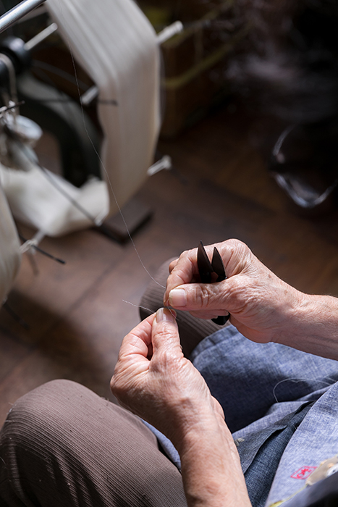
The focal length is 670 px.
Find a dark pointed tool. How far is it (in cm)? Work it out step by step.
Location: (208, 271)
Edge pixels: (201, 241), (223, 325)
Size in pixels = √((223 - 201)² + (325 - 241)²) = 87 px
Physical size ≈ 9.0 cm
Depth = focal length · physical size / size in pixels = 670 · 9.0 / 87 = 69.3 cm
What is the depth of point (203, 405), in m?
0.63
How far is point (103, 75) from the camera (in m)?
0.95
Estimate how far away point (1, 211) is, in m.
0.81
